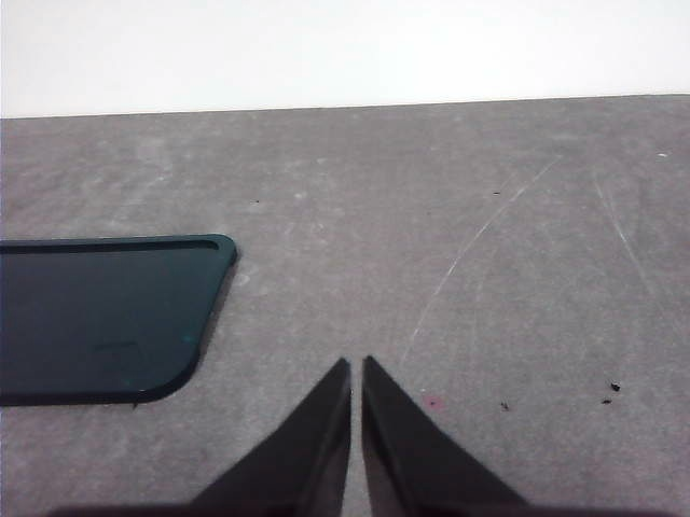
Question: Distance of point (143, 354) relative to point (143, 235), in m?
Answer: 0.154m

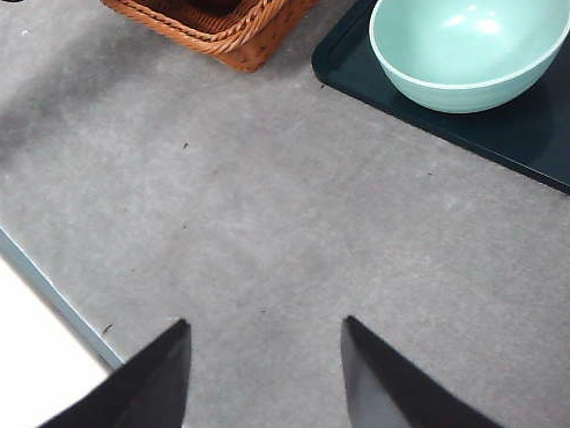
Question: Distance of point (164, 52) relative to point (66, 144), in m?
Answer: 0.127m

